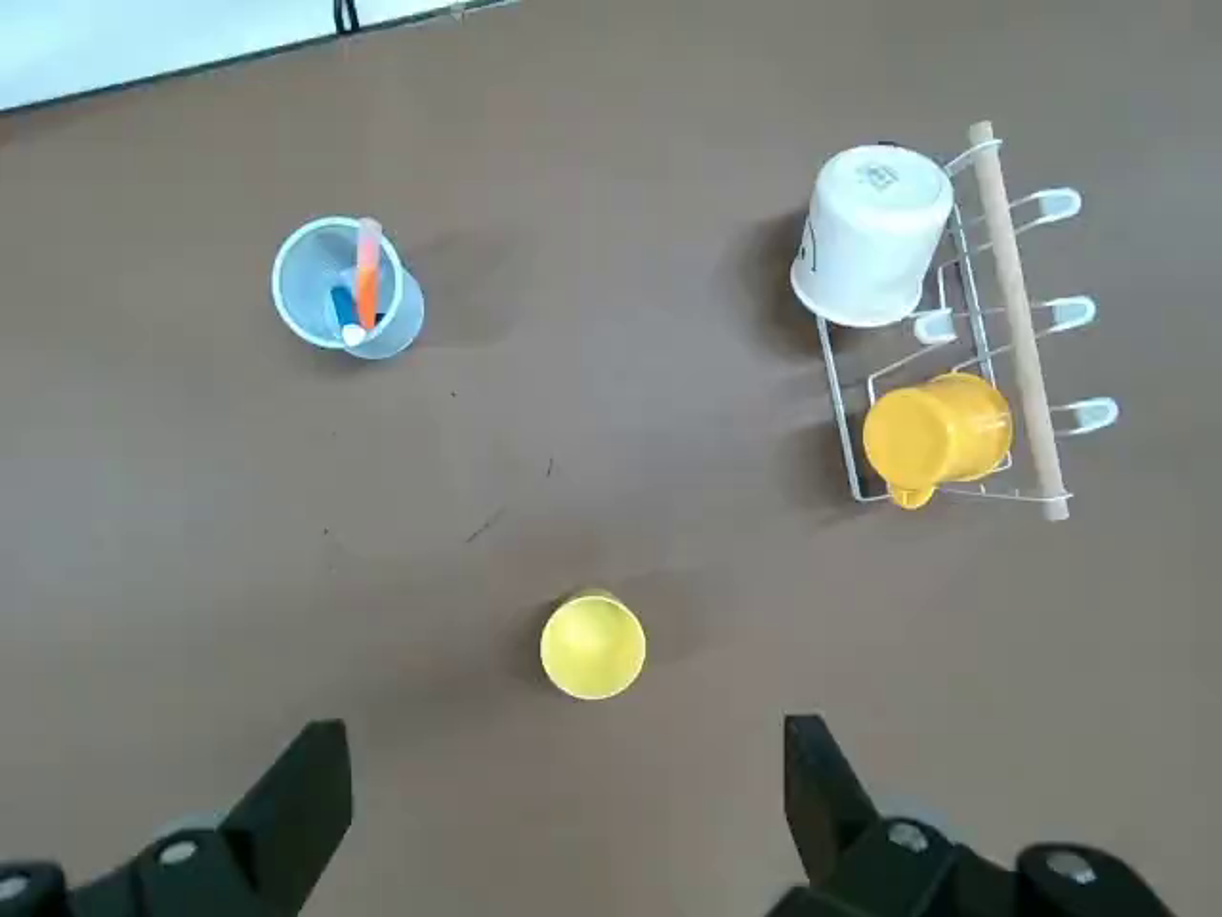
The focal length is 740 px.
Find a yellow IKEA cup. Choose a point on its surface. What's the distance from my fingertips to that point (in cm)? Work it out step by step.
Where the fingertips would meet: at (573, 721), depth ≈ 15.6 cm
Yellow IKEA cup: at (590, 644), depth ≈ 60.4 cm
Ahead = object depth - fingertip depth = 60.4 - 15.6 = 44.8 cm
Right of the fingertips ≈ -1.0 cm
Down from the fingertips ≈ 9.5 cm
Total distance = √(ahead² + right² + down²) = √(44.8² + (-1.0)² + 9.5²) = 45.8 cm
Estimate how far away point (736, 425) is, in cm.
61.8
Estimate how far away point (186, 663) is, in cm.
61.1
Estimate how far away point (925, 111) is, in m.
0.61
